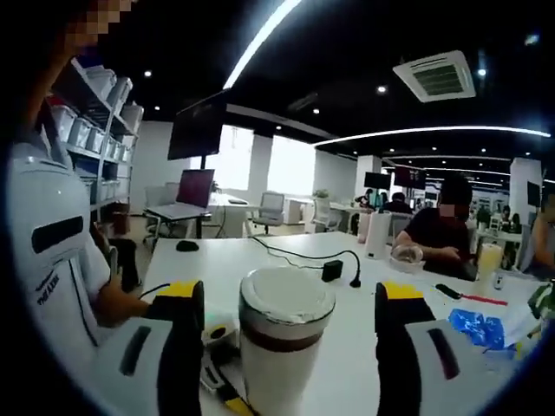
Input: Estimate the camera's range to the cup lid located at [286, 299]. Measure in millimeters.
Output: 92 millimeters
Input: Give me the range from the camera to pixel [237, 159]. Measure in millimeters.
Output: 4714 millimeters
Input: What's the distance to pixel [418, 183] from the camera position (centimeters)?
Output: 242.1 centimeters
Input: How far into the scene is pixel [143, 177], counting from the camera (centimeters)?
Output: 344.8 centimeters
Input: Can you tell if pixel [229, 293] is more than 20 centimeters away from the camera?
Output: Yes
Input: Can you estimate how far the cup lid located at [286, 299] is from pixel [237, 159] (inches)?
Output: 195.2 inches
